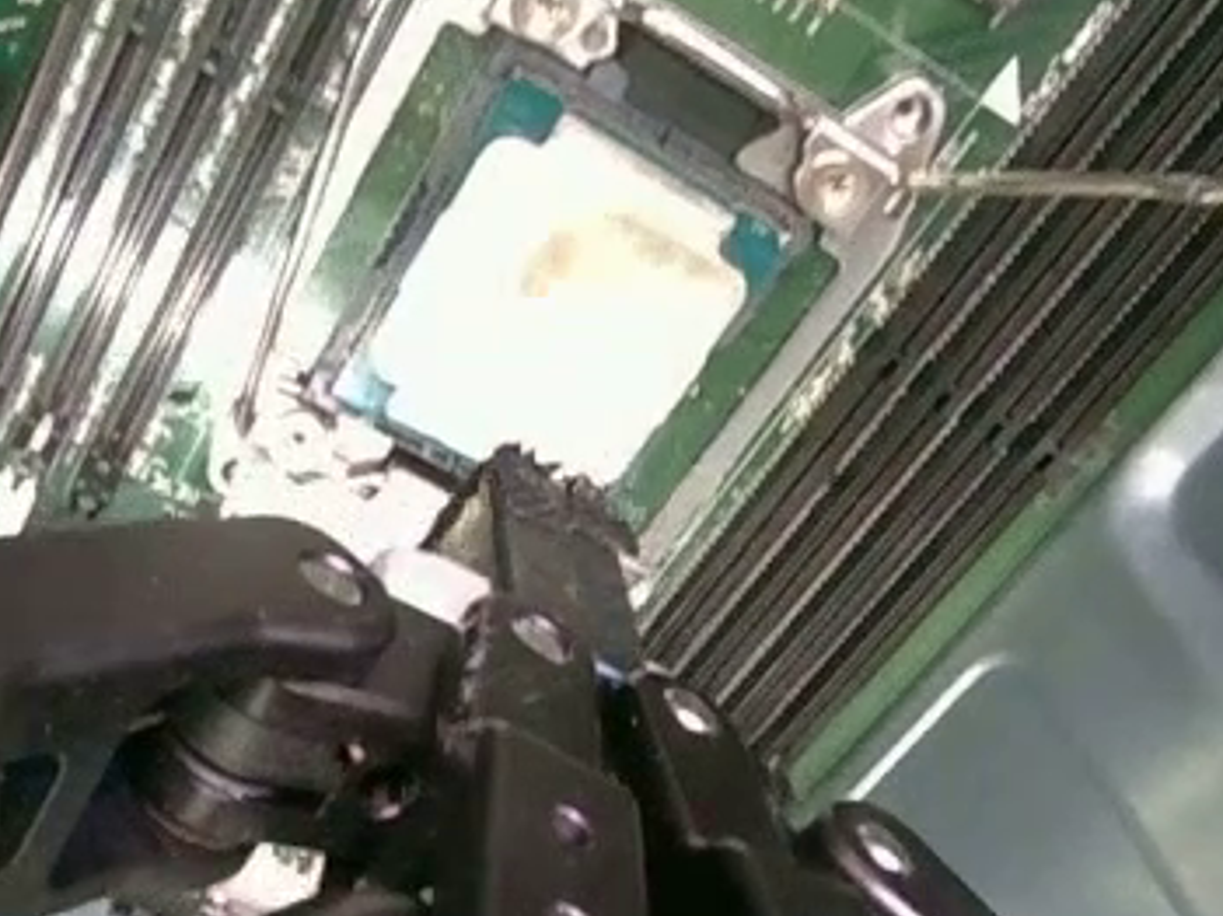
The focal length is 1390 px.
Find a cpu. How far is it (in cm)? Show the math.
Location: (546, 319)
Edge pixels: (470, 453), (646, 172)
Span in pixels = sqrt((646 - 470)^2 + (453 - 172)^2) = 332 px
Real span ≈ 4.7 cm
Distance = focal length * real span / span in pixels = 1390 * 4.7 / 332 = 19.7 cm
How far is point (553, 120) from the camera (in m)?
0.183
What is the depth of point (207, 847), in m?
0.109
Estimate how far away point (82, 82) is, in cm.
18.2
